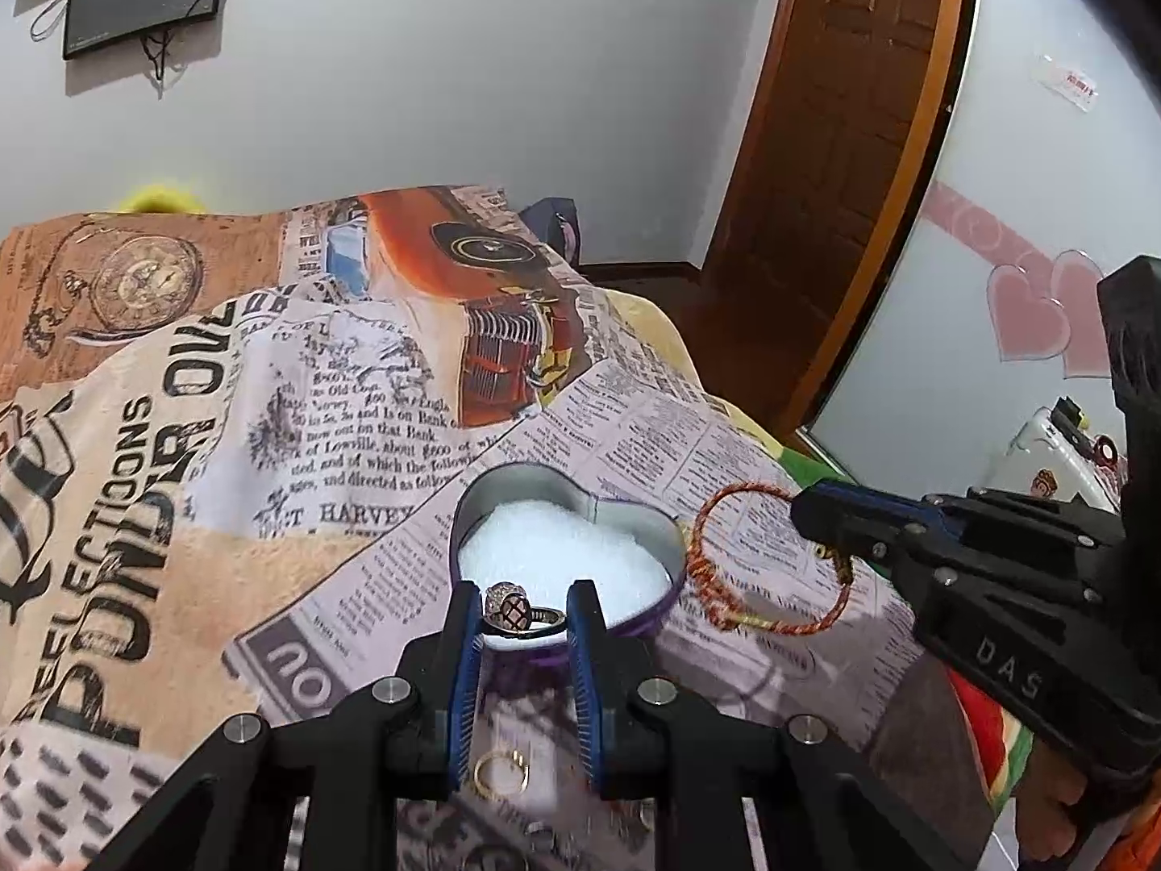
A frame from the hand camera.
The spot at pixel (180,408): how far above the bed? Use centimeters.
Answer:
It's 2.4cm up.
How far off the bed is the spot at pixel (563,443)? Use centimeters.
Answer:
Its height is 0.0cm.
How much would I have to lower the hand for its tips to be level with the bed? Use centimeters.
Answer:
The tips are 6.3cm up.
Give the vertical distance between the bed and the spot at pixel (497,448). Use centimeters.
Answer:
It's 0.0cm up.
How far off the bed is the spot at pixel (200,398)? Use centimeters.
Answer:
It's 2.5cm up.
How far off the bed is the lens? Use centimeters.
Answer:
The camera is at 17.7cm.
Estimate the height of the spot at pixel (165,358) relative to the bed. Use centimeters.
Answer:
It's 4.1cm up.
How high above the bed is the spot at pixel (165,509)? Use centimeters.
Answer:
It's 2.2cm up.
